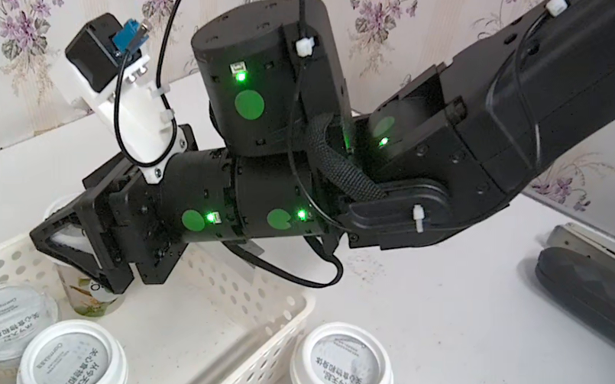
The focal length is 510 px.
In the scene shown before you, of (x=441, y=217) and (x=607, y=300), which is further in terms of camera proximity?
(x=607, y=300)

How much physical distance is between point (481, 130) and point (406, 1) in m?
0.61

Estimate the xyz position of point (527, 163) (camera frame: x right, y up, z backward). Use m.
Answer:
(0.101, 0.011, -0.261)

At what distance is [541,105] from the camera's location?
0.832 feet

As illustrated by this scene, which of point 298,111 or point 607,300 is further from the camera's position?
point 607,300

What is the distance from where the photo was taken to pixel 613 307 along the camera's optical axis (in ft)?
1.69

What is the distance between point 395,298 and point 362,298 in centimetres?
3.3

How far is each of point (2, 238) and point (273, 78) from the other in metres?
0.39

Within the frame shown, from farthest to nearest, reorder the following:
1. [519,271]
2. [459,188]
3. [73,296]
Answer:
1. [519,271]
2. [73,296]
3. [459,188]

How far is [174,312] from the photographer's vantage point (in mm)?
457

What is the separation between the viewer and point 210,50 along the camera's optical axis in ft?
0.84

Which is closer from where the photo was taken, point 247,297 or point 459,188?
point 459,188

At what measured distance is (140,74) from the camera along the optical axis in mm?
313

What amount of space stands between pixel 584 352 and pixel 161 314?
0.39m

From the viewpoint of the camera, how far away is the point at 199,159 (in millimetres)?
314

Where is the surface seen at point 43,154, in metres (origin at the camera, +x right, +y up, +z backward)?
(-0.335, 0.044, -0.615)

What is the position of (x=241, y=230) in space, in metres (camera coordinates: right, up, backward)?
(-0.042, -0.023, -0.311)

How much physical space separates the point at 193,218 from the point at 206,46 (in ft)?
0.33

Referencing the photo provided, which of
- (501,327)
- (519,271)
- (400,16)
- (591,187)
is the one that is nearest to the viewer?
(501,327)

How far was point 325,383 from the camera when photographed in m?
0.36

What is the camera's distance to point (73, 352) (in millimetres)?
327

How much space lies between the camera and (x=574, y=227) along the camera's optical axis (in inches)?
24.72

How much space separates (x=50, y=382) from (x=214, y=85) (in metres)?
0.21
